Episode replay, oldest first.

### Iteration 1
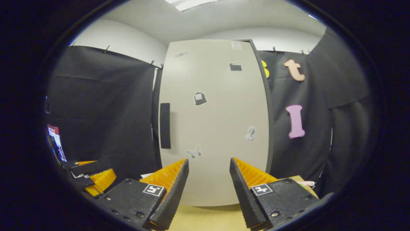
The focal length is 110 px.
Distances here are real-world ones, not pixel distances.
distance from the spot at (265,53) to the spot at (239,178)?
Estimated: 1.157 m.

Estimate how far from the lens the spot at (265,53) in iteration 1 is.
Looks like 0.780 m.


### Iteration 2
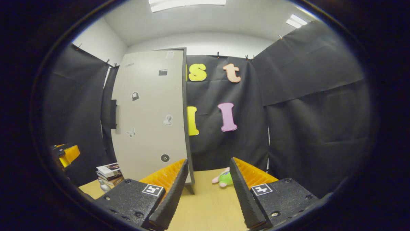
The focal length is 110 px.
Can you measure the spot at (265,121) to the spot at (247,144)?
That's roughly 0.331 m.

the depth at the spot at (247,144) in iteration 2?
Depth: 1.019 m.

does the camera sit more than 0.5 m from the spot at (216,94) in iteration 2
Yes

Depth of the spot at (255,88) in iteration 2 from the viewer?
Looks like 1.064 m.

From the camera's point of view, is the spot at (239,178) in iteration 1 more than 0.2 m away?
No

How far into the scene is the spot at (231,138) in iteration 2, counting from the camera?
1.029 m, roughly.

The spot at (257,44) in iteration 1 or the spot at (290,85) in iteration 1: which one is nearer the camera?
The spot at (290,85) in iteration 1 is closer.

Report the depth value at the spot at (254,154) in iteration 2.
About 1.004 m from the camera.

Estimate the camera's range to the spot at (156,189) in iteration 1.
The spot at (156,189) in iteration 1 sits about 0.064 m away.

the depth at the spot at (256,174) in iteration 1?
Maybe 0.094 m.

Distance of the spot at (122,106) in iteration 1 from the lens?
0.606 m or so.

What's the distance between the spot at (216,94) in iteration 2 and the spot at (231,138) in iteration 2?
Looks like 0.511 m.

